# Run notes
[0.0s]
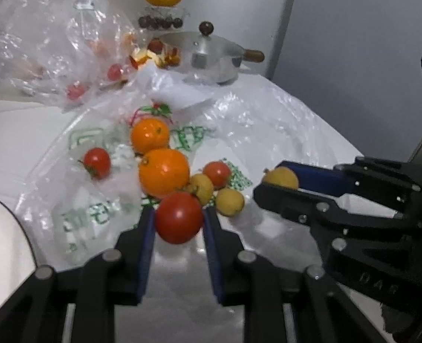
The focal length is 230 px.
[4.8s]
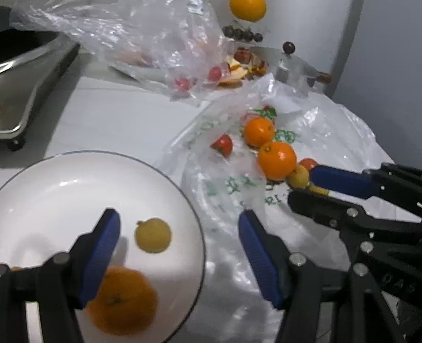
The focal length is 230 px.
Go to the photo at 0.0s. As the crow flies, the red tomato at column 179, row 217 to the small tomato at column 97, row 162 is 0.119 meters.
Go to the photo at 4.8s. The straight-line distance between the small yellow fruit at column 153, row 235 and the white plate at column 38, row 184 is 0.114 meters.
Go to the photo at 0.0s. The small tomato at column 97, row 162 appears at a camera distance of 0.184 meters.
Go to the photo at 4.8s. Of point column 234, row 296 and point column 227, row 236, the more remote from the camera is point column 227, row 236.
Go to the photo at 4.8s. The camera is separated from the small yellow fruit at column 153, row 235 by 0.149 meters.
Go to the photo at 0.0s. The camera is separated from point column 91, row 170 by 0.182 meters.
